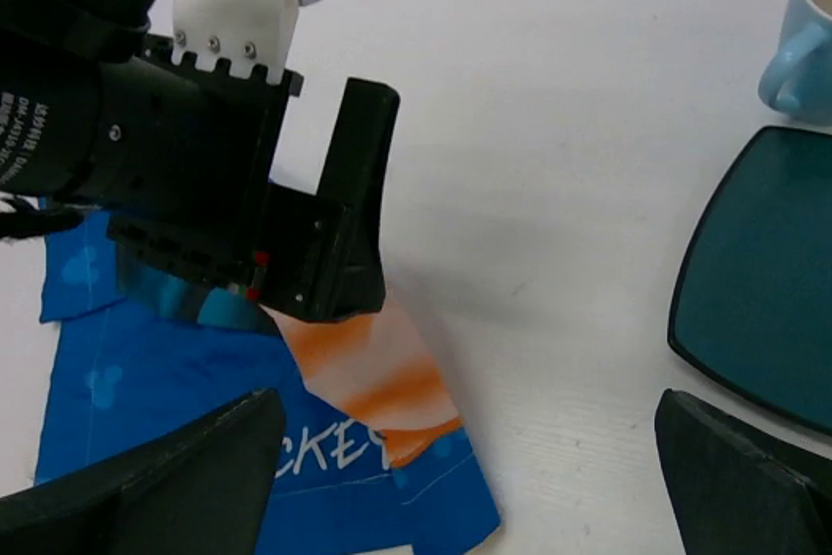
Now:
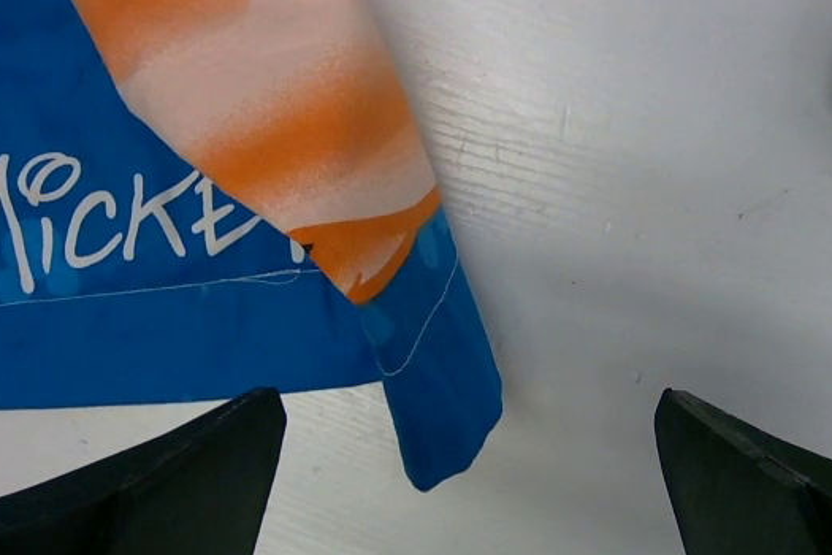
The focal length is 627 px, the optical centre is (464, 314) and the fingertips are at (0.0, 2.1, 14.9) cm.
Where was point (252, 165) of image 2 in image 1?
[364, 407]
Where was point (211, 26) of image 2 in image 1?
[353, 350]
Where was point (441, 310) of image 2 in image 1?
[447, 477]
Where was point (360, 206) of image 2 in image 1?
[408, 424]
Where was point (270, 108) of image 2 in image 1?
[375, 383]
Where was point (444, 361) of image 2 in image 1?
[445, 503]
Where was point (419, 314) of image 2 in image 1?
[428, 477]
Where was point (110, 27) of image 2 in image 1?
[308, 355]
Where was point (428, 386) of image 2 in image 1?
[433, 514]
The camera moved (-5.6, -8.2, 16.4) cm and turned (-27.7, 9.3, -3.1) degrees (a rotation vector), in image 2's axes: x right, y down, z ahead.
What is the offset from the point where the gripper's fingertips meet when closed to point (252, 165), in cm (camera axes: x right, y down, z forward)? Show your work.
In image 1: (364, 407)
Lens distortion: small
Corrected for the turn = (364, 407) rotated by (27.7, -9.3, 3.1) degrees = (249, 82)
Disparity in y = 82 - 165 = -83 px
Pixels from centre = 82 - 314 = -232 px
Depth = (focal length × move down - pixels from centre × move ahead) / disparity = (627 × (-8.2) - (-232) × 16.4) / (-83) = (-5141.4 - (-3804.8)) / (-83) = -1336.6 / (-83) = 16.1 cm
Right of the camera = (x - centre x) × depth / focal length = (252 - 464) × 16.1 / 627 = -5.4 cm
Down from the camera = (y - centre y) × depth / focal length = (165 - 314) × 16.1 / 627 = -3.8 cm
From the fingertips = (right, down, depth) - fingertips = (-5.4, -3.8, 16.1) - (0.0, 2.1, 14.9) = (-5.4, -5.9, 1.2) cm
Between the fingers? no
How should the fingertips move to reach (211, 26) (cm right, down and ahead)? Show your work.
In image 1: (353, 350)
Lens distortion: small, but the parallax is too slight for a reliable depth
Depth ≈ 16.7 cm
Right of the camera = (x - centre x) × depth / focal length = (211 - 464) × 16.7 / 627 = -6.7 cm
Down from the camera = (y - centre y) × depth / focal length = (26 - 314) × 16.7 / 627 = -7.7 cm
From the fingertips = (right, down, depth) - fingertips = (-6.7, -7.7, 16.7) - (0.0, 2.1, 14.9) = (-6.7, -9.8, 1.8) cm
Between the fingers? no
